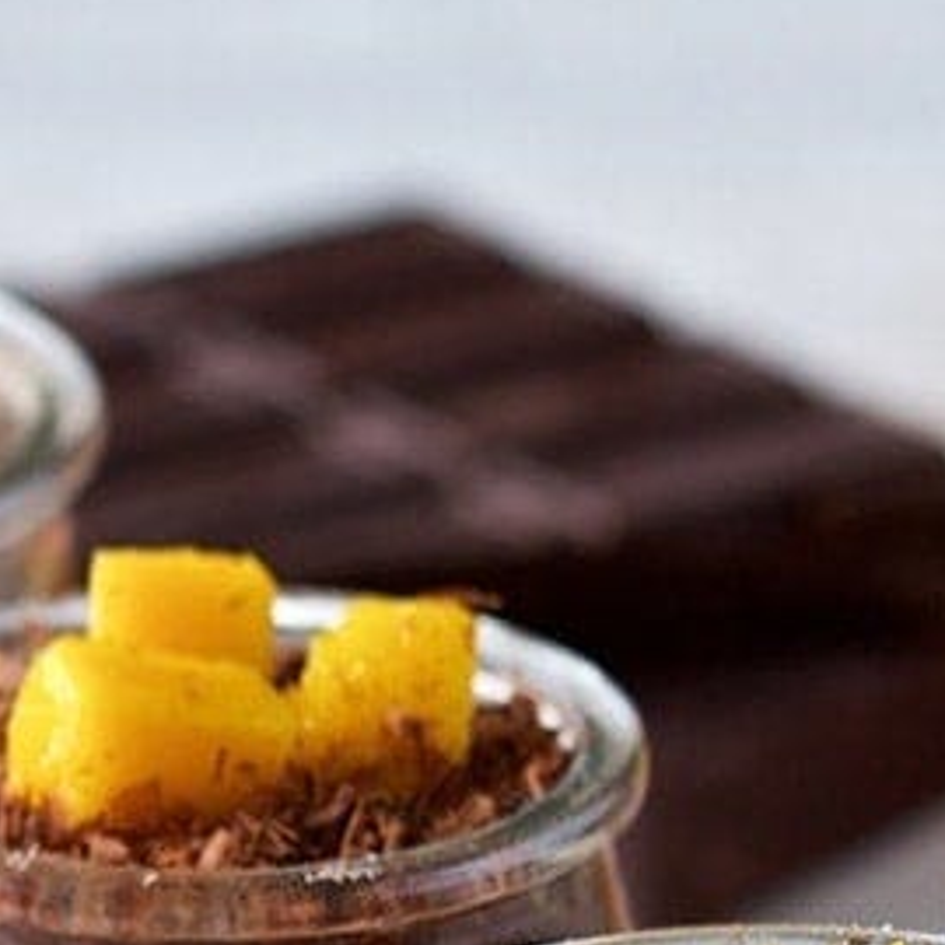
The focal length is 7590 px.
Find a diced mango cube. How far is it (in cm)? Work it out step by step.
Location: (145, 736)
Edge pixels: (5, 733), (292, 743)
Span in pixels = sqrt((292 - 5)^2 + (743 - 733)^2) = 287 px
Actual span: about 2.0 cm
Distance = focal length * actual span / span in pixels = 7590 * 2.0 / 287 = 52.9 cm
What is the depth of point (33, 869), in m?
0.525
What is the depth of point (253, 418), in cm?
77.8
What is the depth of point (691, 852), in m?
0.738
